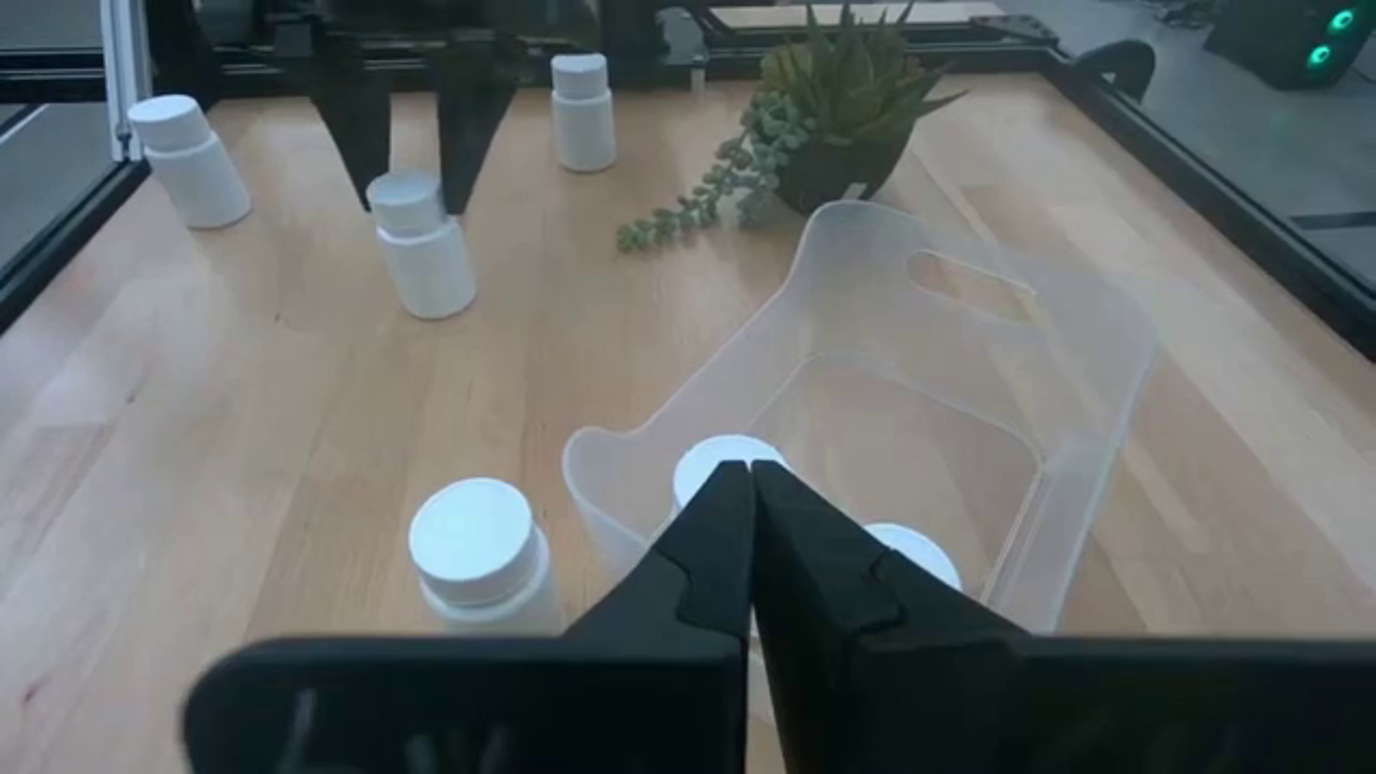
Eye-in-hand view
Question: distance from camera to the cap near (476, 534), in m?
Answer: 0.204 metres

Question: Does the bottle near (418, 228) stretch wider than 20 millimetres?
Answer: yes

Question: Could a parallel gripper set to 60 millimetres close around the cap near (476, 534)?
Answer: yes

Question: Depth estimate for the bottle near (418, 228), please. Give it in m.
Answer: 0.342 metres

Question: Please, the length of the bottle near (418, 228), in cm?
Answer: 7.6 centimetres

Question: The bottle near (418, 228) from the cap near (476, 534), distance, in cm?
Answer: 19.6 centimetres

